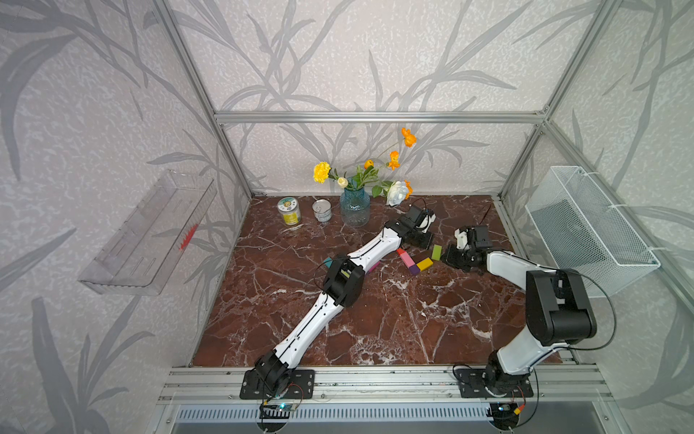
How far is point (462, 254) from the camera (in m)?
0.84
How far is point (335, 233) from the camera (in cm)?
110.1
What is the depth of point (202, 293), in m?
0.93
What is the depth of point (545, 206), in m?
1.06
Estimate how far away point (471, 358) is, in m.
0.80
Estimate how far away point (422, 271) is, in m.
0.98
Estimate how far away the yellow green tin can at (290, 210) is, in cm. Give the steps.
Edge pixels: (284, 197), (297, 224)
True size ≈ 12.4 cm
Size in pixels = √((297 - 284)² + (224 - 197)²) = 30 px
Focal length ≈ 270 px
Depth = focal length × true size / size in pixels = 270 × 12.4 / 30 = 111.6 cm
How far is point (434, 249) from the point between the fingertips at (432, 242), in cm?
2.6
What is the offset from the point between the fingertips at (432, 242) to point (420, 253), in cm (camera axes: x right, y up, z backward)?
-4.4, -4.1, 0.0
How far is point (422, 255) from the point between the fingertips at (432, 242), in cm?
6.3
